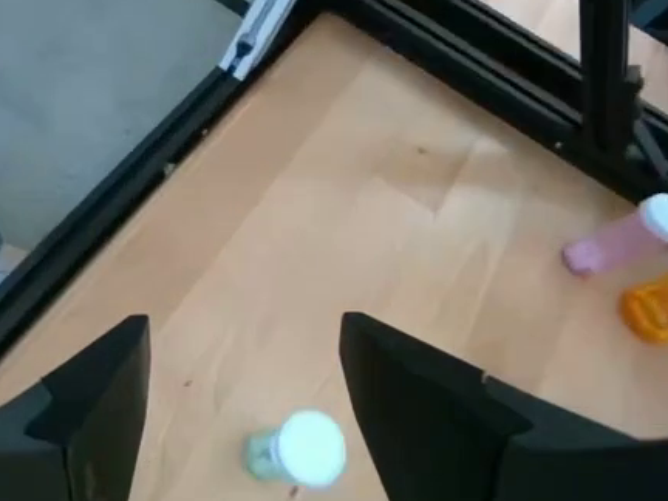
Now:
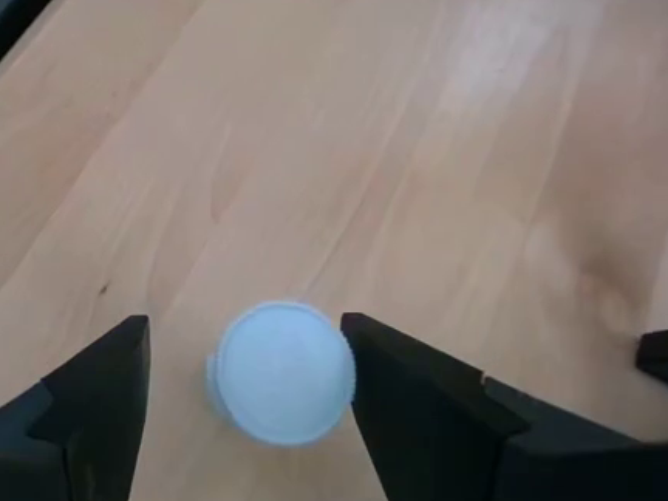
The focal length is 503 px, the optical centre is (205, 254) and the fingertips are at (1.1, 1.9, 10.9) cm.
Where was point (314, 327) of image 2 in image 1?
[332, 426]
